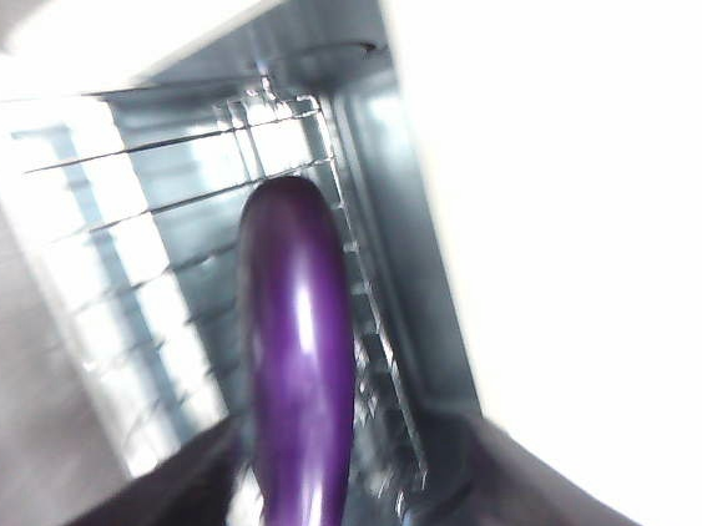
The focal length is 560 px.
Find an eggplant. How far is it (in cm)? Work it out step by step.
Position in the image: (296, 373)
Edges: (248, 390), (355, 383)
Size in the image = sqrt((355 - 248)^2 + (390 - 383)^2) = 107 px
Physical size ≈ 4.5 cm
Depth = focal length * physical size / size in the image = 560 * 4.5 / 107 = 23.6 cm
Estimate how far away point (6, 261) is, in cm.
23.4
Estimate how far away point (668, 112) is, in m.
0.135
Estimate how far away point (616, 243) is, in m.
0.151
